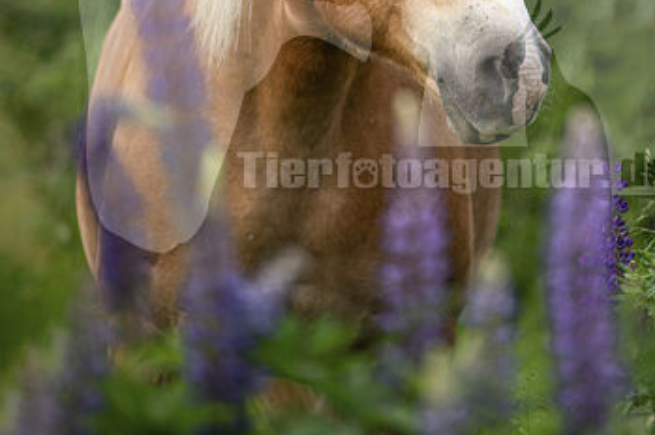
The picture puts the spot at (273, 218) at a depth of 3.15 m.
Out of the haflinger horse at (319, 21) and the purple lupine flower at (584, 289), the one further from the camera is the haflinger horse.
Of the two, the spot at (520, 57) and the spot at (113, 398), the one nearest the camera is the spot at (113, 398).
The range from the camera to the spot at (408, 344) is 2.36 m.
